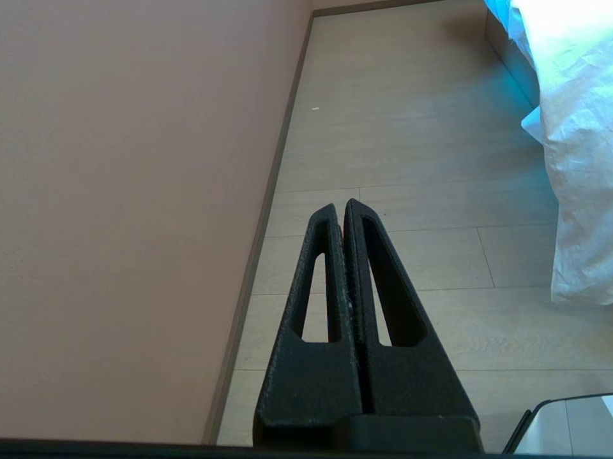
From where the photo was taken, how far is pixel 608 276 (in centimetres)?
59.1

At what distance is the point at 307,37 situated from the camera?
1944 millimetres

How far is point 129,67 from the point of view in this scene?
50.3 centimetres

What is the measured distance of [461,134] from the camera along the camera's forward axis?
131.5 centimetres

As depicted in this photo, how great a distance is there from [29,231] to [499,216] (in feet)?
3.314

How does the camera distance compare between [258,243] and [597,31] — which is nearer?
[597,31]

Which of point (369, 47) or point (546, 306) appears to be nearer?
point (546, 306)

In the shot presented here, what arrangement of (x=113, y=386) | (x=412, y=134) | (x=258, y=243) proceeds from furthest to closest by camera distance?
(x=412, y=134)
(x=258, y=243)
(x=113, y=386)

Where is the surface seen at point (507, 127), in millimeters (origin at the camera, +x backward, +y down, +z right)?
(-1300, -318, 628)

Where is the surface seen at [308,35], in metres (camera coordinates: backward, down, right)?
(-2.007, -0.936, 0.011)

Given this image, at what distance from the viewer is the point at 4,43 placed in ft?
1.103

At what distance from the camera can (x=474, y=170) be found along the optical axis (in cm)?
118.7

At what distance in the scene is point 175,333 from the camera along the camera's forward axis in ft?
2.041

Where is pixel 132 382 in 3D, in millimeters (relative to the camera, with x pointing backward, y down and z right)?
(-508, 190, -215)

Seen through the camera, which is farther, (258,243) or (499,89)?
(499,89)

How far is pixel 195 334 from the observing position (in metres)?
0.688

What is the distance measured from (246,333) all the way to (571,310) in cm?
68.4

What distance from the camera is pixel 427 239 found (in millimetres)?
1036

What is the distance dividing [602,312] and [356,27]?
1705 mm

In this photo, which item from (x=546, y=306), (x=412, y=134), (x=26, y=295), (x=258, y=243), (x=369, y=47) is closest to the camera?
(x=26, y=295)

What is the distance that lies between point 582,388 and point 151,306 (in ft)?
2.426

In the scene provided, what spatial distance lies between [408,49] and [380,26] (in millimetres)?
309

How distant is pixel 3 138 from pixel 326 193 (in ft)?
3.051
